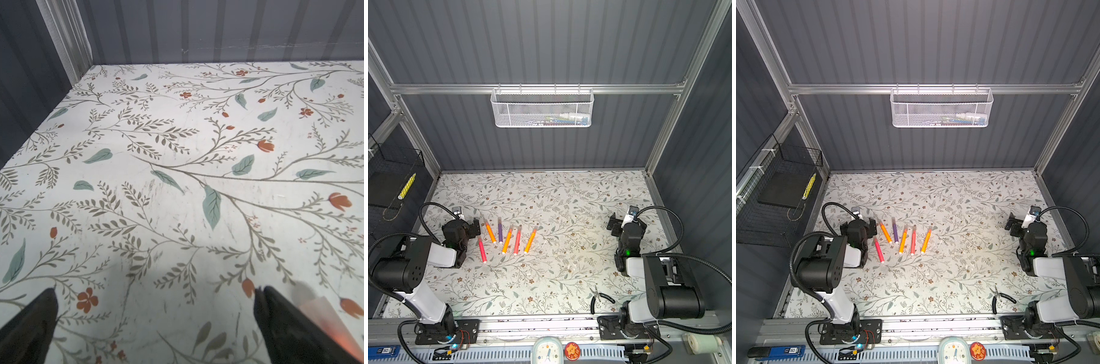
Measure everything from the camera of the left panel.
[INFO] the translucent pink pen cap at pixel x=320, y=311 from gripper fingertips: 10.2 cm
